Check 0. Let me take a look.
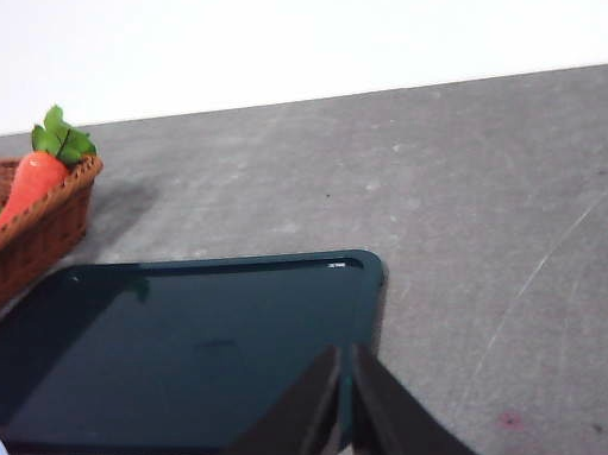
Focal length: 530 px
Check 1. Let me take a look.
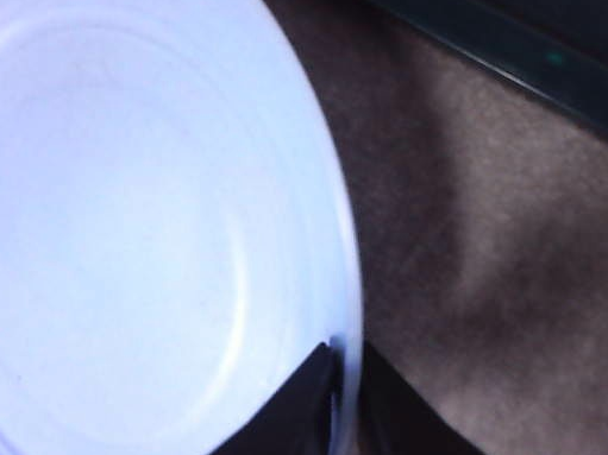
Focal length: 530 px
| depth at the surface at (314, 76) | 132 mm |
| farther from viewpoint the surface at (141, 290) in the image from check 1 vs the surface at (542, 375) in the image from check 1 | the surface at (141, 290) in the image from check 1 |
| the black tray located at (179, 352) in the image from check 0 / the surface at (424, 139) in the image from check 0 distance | 330 mm |
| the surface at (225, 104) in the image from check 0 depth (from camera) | 749 mm |
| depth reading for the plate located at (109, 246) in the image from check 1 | 167 mm |
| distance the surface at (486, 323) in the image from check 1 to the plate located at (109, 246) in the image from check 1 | 112 mm |
